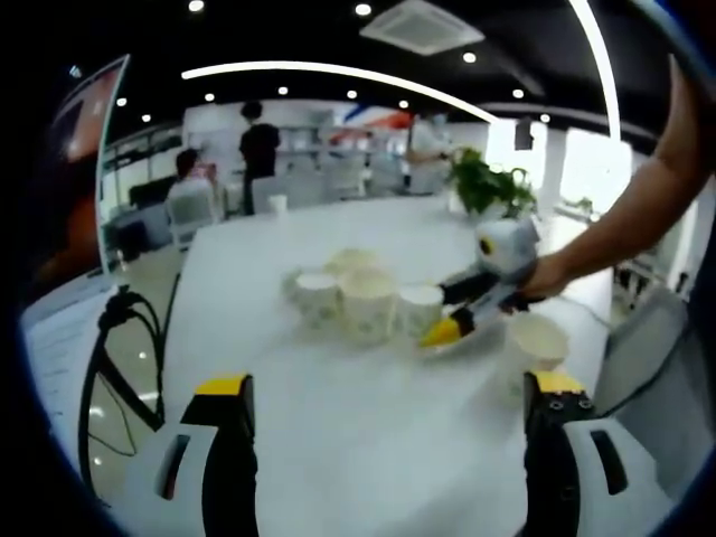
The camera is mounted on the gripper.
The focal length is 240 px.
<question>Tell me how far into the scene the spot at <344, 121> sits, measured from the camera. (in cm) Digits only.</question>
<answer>455.0</answer>
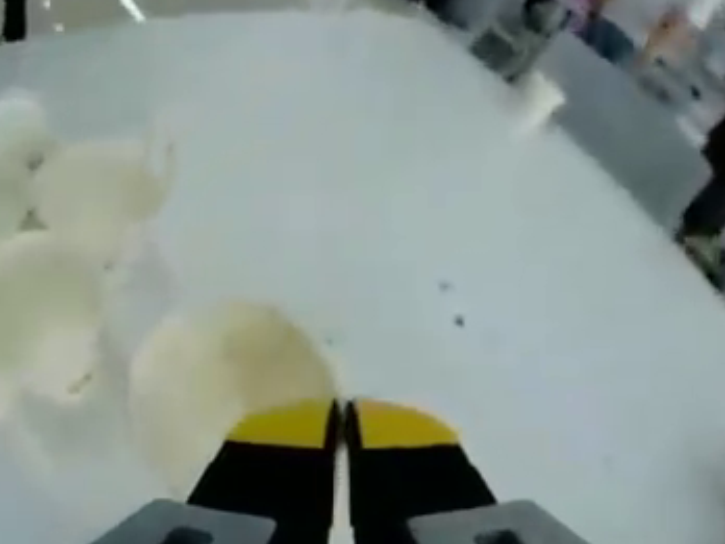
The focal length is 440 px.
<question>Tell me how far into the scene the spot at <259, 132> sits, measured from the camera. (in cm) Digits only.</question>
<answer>40.6</answer>
